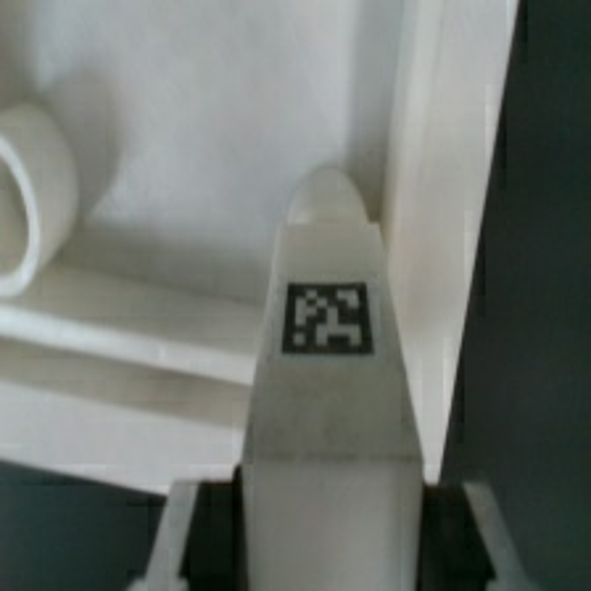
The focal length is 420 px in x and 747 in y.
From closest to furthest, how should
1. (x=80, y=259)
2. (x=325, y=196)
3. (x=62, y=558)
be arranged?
(x=325, y=196) < (x=80, y=259) < (x=62, y=558)

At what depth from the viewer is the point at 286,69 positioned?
150 millimetres

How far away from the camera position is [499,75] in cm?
12.1

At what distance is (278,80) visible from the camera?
0.150m

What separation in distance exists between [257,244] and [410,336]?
62mm

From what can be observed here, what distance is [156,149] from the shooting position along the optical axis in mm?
159

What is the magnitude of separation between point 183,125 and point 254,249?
37 mm

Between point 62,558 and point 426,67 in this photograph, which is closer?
point 426,67

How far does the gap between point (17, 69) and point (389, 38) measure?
13.6 centimetres

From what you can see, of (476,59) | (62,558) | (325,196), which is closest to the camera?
(476,59)

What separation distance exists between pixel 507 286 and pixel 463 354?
23 millimetres

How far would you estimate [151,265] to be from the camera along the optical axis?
0.556 ft

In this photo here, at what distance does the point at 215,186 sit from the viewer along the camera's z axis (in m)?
0.160

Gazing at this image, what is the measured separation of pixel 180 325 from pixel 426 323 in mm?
91

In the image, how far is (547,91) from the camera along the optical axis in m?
0.147

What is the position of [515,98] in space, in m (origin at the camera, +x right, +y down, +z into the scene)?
(0.076, -0.038, 0.148)

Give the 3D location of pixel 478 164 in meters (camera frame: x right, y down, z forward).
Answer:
(0.054, -0.022, 0.127)

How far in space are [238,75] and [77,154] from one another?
0.065 meters

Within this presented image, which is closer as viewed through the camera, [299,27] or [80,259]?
[299,27]

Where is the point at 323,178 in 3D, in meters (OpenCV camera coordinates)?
(0.009, -0.023, 0.152)

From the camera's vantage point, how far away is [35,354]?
162 millimetres

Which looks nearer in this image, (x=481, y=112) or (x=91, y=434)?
(x=481, y=112)

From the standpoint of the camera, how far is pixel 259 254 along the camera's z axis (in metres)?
0.165
